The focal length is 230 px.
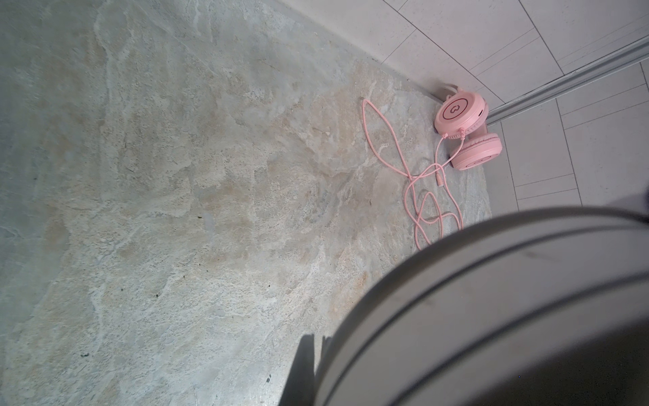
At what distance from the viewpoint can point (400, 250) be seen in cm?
41.1

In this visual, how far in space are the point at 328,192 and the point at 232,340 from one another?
0.214m

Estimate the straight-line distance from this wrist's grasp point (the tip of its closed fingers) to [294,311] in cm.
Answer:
19.8

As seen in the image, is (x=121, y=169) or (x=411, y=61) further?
(x=411, y=61)

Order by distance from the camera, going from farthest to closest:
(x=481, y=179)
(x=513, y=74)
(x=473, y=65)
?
(x=481, y=179)
(x=513, y=74)
(x=473, y=65)

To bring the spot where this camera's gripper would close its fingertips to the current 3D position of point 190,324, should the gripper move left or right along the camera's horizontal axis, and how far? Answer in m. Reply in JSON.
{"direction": "left", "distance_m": 0.119}

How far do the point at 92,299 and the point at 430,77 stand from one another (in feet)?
2.363

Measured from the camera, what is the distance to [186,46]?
26.2 cm

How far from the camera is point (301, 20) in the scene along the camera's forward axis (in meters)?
0.368

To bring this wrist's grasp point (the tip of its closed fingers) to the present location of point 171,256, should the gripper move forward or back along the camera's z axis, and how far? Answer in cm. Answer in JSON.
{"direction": "forward", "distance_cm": 12.7}

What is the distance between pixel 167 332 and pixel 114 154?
16.2 centimetres

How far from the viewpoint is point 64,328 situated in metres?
0.175

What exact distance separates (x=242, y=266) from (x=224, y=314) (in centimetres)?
4.9

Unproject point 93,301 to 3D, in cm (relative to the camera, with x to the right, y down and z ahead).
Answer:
(-18.1, 6.6, 18.7)

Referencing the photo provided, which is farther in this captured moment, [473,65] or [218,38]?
[473,65]

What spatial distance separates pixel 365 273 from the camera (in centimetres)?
35.7

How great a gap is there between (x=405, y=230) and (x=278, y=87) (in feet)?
1.042

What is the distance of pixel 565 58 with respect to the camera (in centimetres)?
53.1

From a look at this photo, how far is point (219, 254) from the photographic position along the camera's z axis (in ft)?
0.803

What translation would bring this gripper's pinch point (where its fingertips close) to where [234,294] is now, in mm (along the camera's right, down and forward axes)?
(-85, 28, 153)

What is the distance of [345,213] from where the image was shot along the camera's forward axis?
0.352 metres

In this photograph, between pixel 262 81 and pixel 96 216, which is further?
pixel 262 81

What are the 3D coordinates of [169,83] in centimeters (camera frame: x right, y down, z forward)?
(-15.5, -13.4, 24.5)

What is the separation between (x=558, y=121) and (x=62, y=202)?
0.990m

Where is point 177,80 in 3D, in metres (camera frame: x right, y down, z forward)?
(-0.149, -0.139, 0.250)

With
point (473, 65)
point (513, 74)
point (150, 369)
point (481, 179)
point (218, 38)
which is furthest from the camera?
point (481, 179)

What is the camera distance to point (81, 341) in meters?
0.179
